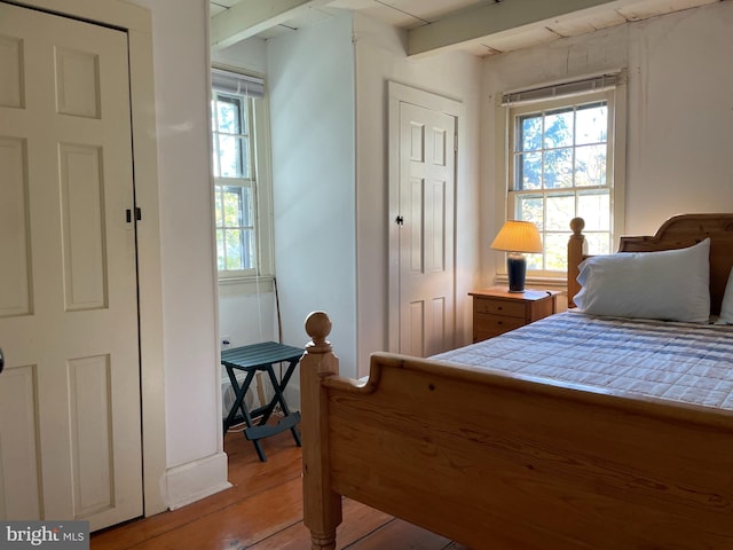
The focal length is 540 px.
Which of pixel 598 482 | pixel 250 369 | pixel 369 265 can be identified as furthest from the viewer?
pixel 369 265

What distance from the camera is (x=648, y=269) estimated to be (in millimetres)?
2844

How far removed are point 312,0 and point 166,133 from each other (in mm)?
937

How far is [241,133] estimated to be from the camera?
3488mm

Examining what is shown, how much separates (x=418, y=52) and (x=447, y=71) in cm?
44

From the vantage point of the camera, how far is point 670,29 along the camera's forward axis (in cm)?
323

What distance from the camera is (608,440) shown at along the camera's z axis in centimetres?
117

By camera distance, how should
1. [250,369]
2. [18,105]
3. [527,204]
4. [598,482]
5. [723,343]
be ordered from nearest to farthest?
[598,482]
[18,105]
[723,343]
[250,369]
[527,204]

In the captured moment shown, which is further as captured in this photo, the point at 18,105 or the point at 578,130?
the point at 578,130

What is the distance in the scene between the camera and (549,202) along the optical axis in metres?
3.87

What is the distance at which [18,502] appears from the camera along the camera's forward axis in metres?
1.90

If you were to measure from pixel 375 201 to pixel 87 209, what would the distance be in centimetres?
168

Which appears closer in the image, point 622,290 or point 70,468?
point 70,468

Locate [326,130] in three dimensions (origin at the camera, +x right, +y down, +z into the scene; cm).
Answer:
(-24, -87, 328)

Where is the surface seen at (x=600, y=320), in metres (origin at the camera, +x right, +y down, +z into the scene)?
(1.21, 0.23, 2.82)

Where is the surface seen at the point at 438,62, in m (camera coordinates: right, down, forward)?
(0.49, -1.44, 3.70)

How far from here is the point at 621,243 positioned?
3.34 metres

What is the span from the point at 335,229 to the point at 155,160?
1288 mm

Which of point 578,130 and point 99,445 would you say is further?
point 578,130

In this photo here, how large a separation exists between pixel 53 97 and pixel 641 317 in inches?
111

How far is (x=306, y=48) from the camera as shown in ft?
11.0

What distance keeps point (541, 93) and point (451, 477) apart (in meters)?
3.08

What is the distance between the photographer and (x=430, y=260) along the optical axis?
371 cm
